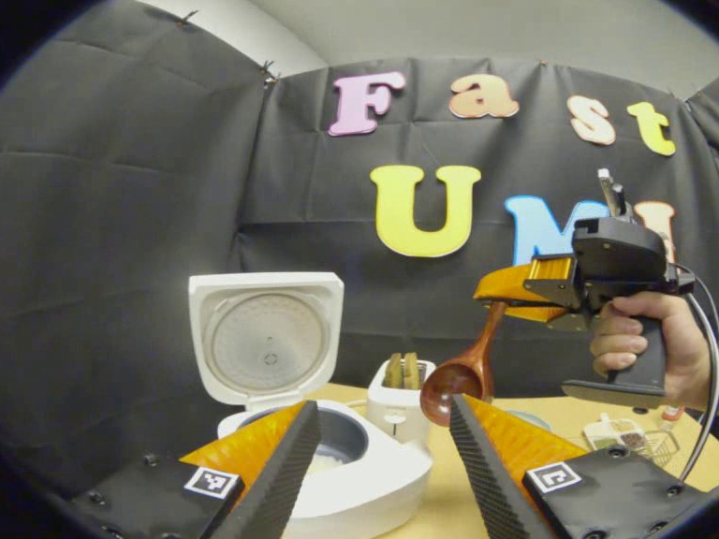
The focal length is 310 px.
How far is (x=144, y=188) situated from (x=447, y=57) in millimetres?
1267

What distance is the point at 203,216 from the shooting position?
3.060 ft

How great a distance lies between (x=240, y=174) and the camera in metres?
1.070

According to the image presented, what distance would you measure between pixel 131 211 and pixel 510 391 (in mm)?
1355

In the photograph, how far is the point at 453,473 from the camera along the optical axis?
1.461ft

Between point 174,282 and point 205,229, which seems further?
point 205,229

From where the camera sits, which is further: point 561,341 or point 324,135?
point 324,135

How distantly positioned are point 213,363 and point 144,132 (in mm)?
845

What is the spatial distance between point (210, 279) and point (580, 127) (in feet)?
3.937

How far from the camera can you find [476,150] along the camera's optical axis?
0.880 metres

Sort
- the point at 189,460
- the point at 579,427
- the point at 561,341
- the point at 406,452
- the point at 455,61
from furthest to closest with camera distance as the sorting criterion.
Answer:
the point at 455,61 → the point at 561,341 → the point at 579,427 → the point at 406,452 → the point at 189,460

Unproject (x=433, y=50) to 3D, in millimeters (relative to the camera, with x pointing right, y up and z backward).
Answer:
(614, 2223, -1900)

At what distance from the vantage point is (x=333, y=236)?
1.010 meters

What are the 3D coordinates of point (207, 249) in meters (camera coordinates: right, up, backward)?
(-0.534, 0.081, -0.949)

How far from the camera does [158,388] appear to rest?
2.370 ft

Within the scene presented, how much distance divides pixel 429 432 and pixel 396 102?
122.0 centimetres

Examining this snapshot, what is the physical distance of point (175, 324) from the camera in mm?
822

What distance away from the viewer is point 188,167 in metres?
0.856

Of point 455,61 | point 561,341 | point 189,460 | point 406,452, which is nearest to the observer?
point 189,460

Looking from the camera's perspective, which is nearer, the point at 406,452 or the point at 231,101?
the point at 406,452

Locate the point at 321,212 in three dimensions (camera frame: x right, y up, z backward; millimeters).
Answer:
(-135, 227, -1031)

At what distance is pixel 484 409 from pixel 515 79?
125.9cm

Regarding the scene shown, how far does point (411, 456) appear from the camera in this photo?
316 millimetres
